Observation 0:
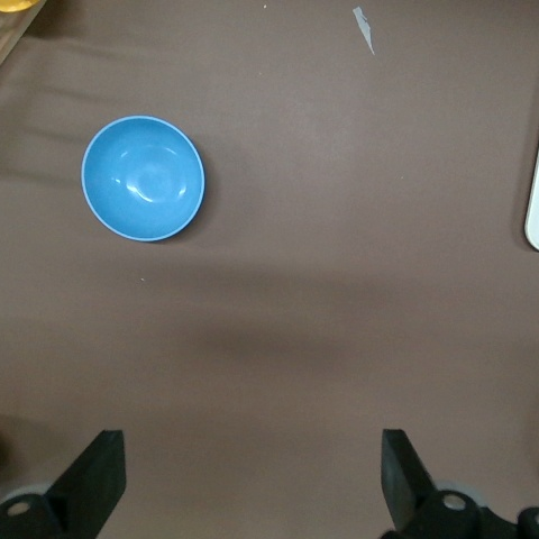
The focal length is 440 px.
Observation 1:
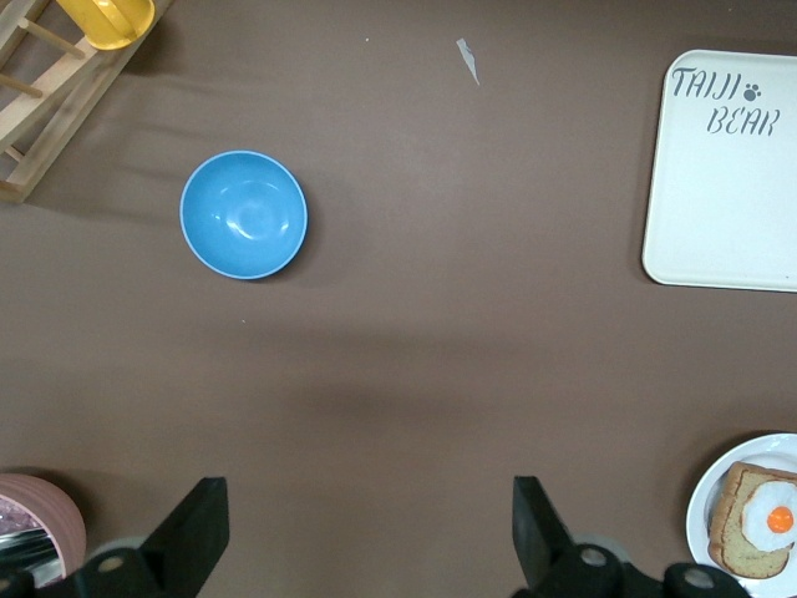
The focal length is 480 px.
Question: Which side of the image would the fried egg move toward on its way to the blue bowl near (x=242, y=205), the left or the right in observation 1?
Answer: Left

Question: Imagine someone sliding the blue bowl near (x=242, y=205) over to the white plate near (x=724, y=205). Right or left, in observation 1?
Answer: Right

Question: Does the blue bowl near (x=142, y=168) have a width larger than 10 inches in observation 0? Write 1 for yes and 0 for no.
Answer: 0

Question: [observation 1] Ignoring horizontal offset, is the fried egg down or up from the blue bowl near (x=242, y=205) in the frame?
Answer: Down

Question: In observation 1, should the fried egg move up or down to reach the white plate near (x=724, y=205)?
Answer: Up

